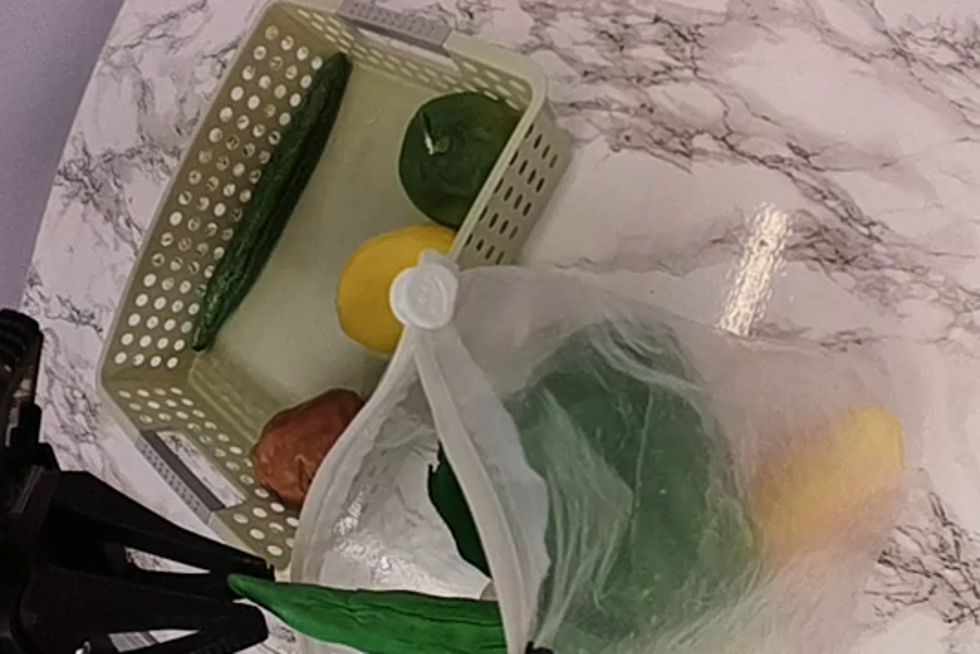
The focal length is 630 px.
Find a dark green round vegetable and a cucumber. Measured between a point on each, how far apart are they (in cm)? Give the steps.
Dark green round vegetable: pixel (457, 138), depth ≈ 30.8 cm
Cucumber: pixel (281, 185), depth ≈ 39.1 cm
Offset across the image ≈ 12.2 cm
Depth offset = 39.1 - 30.8 = 8.3 cm
Distance = sqrt(offset across the image^2 + depth offset^2) = sqrt(12.2^2 + 8.3^2) = 14.8 cm
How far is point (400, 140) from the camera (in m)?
0.383
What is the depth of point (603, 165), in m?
0.338
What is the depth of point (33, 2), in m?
0.498
